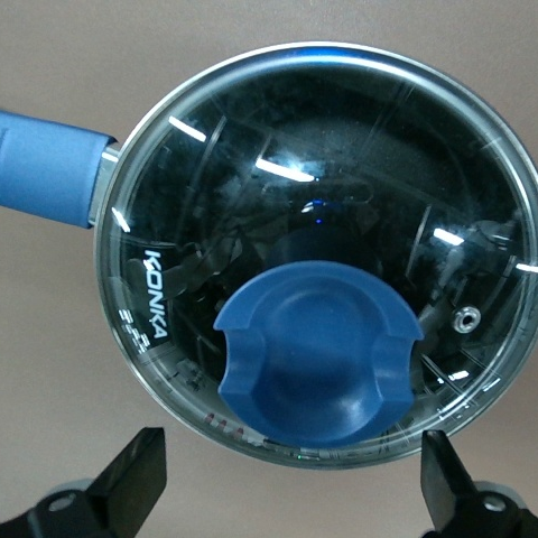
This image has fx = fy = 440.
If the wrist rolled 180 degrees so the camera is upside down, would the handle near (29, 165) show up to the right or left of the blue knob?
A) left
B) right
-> B) right
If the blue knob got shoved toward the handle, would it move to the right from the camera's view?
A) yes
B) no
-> B) no
